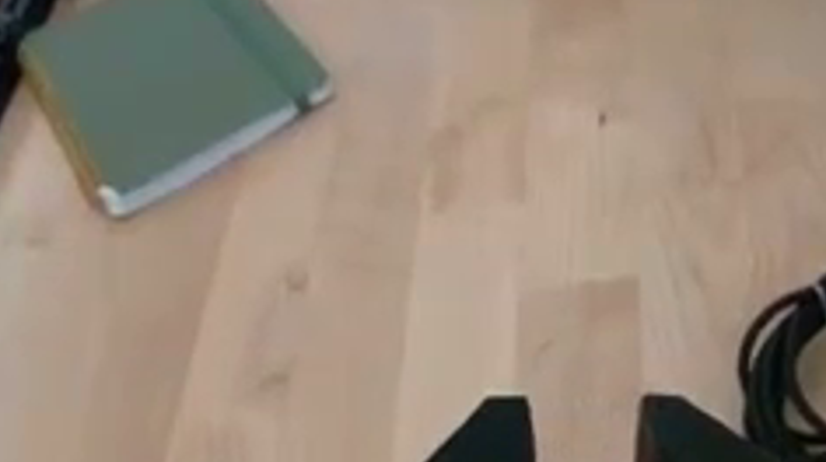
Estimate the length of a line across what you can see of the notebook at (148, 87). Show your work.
Actual size ≈ 13.0 cm
Edges: (60, 135), (279, 18)
Size in the image = sqrt((279 - 60)^2 + (135 - 18)^2) = 248 px
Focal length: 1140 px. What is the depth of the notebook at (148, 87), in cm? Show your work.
Depth = focal length * actual size / size in the image = 1140 * 13.0 / 248 = 59.8 cm
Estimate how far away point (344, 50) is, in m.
0.593
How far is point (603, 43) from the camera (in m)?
0.547
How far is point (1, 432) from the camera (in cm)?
48.2
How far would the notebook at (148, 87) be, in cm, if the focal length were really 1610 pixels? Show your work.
Depth = focal length * actual size / size in the image = 1610 * 13.0 / 248 = 84.4 cm
